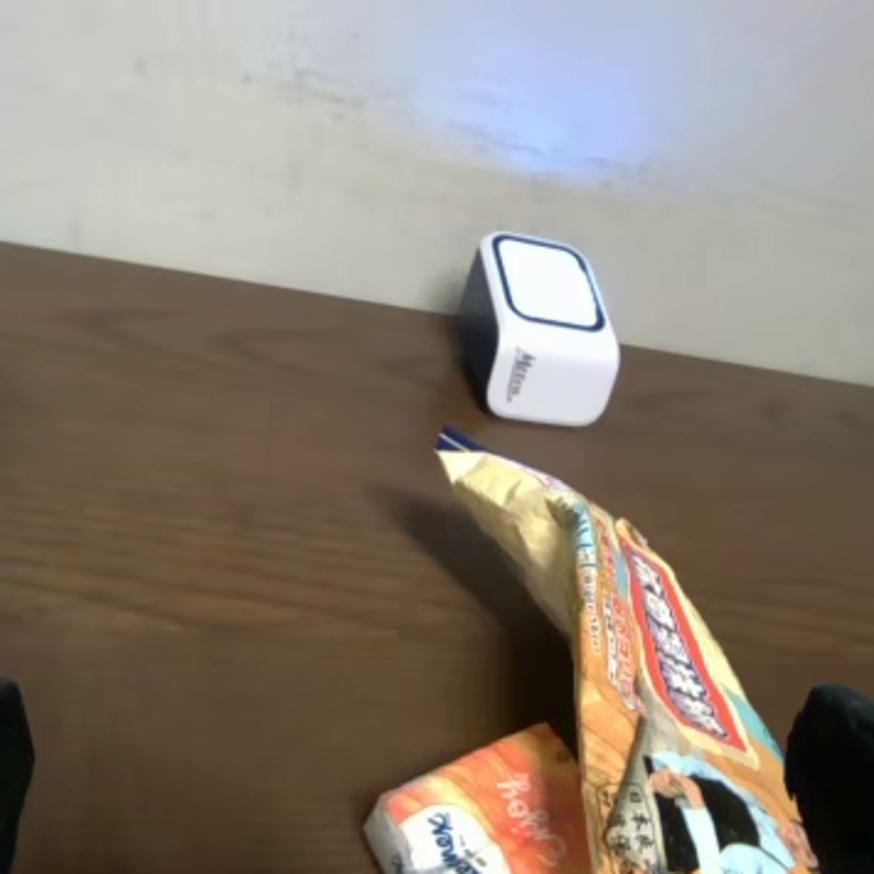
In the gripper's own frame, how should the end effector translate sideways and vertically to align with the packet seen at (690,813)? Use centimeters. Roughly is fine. right 8 centimeters and down 12 centimeters
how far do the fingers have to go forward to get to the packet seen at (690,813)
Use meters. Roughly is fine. 0.08 meters
